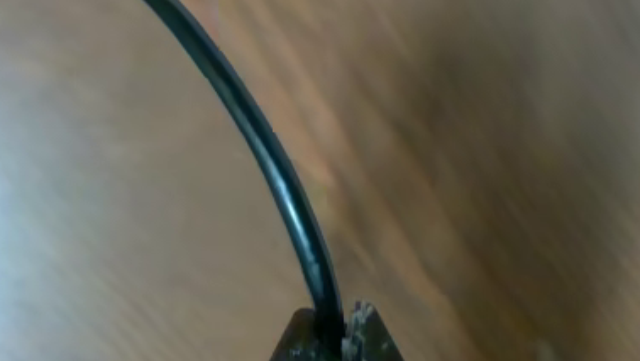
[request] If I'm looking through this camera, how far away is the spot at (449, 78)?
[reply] 0.270 m.
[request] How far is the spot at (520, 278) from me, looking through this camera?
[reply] 0.290 m.
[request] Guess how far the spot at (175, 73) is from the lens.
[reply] 0.230 m.
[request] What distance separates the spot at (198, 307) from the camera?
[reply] 0.239 m.
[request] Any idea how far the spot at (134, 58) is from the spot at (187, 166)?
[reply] 0.050 m.
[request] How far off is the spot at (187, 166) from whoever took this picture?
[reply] 0.234 m.
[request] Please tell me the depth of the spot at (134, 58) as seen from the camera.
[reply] 0.225 m.
